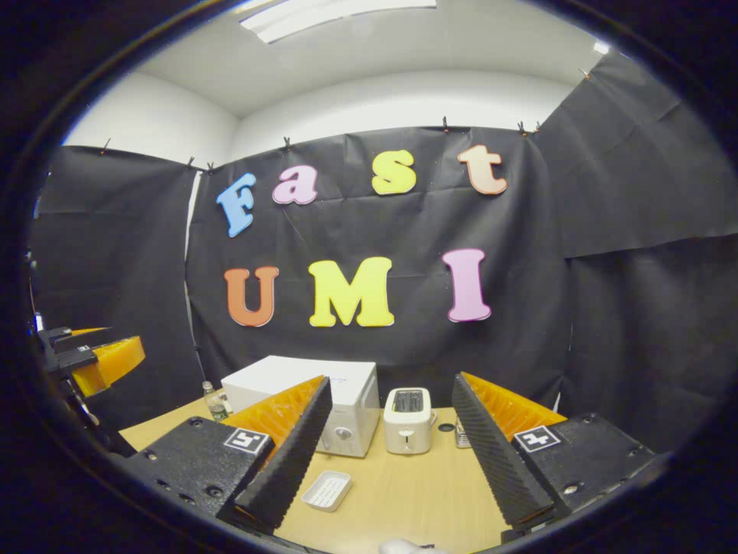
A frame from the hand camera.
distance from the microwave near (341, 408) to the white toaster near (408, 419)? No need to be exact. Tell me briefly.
17 cm or so.

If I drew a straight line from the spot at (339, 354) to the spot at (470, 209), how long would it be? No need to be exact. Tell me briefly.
roughly 84 cm

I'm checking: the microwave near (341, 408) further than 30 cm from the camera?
Yes.

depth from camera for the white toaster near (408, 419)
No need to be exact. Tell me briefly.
Approximately 50 cm.

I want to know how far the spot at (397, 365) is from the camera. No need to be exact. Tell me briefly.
Somewhere near 88 cm.

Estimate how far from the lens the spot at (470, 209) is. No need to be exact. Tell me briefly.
About 86 cm from the camera.

